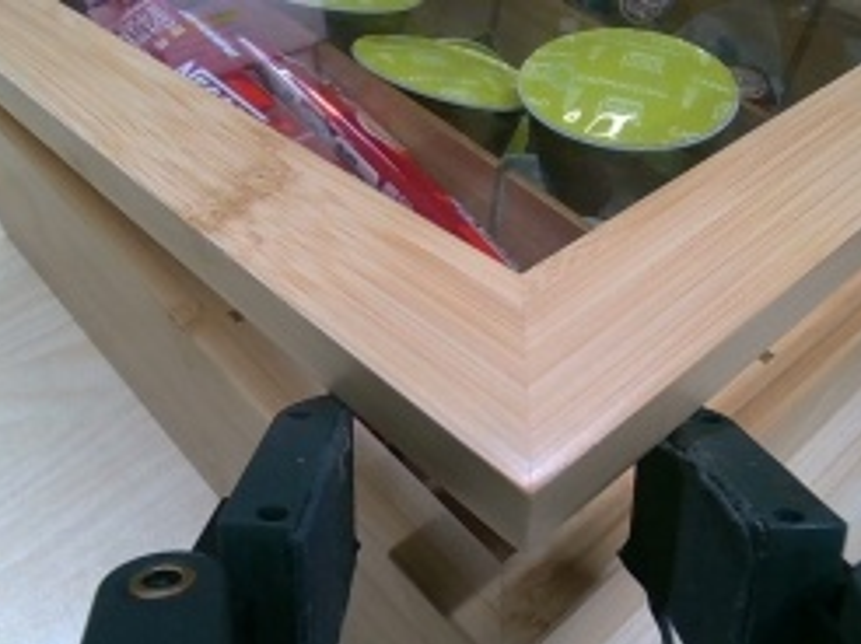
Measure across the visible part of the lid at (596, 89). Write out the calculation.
Actual size ≈ 5.2 cm
Opposite edges: (519, 89), (736, 89)
Apparent size = 736 - 519 = 217 px
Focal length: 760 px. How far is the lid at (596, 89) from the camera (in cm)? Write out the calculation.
Depth = focal length · actual size / apparent size = 760 · 5.2 / 217 = 18.2 cm
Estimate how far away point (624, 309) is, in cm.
9.0
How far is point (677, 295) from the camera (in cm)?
9.1
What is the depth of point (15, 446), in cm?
20.9
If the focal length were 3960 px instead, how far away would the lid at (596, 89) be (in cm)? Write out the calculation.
Depth = focal length · actual size / apparent size = 3960 · 5.2 / 217 = 94.9 cm
